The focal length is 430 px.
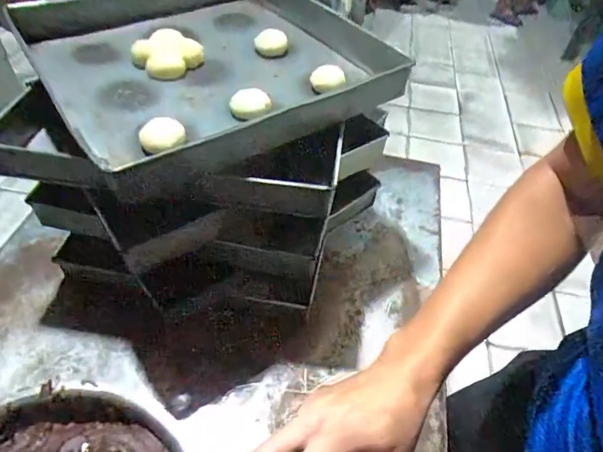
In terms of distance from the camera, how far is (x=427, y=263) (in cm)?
84.6

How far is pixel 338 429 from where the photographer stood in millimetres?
292

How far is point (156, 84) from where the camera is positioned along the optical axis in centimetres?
66.0

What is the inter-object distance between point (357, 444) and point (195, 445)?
0.403 m

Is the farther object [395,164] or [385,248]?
[395,164]

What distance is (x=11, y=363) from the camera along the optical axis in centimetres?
68.0

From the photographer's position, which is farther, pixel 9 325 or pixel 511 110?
pixel 511 110

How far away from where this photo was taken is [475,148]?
2676 millimetres

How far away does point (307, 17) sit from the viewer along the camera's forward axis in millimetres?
1023

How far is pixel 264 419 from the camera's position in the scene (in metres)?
0.636

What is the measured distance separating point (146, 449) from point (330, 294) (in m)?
0.386

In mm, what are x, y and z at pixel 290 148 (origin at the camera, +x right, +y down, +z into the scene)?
(-16, -111, 613)

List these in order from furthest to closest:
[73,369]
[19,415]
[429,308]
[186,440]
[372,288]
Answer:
[372,288]
[73,369]
[186,440]
[19,415]
[429,308]

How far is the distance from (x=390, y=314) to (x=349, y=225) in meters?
0.213

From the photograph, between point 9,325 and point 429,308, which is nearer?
point 429,308

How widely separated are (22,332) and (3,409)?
0.776ft

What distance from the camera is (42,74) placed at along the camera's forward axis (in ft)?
2.166

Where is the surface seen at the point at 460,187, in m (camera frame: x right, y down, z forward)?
(0.856, -0.208, 2.325)

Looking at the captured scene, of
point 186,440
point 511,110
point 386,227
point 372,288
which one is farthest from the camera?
point 511,110

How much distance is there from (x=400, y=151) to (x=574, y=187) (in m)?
2.591

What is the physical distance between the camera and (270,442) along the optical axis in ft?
0.984

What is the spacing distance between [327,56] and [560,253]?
0.517 meters

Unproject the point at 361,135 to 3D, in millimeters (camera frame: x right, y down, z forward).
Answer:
(93, -141, 673)
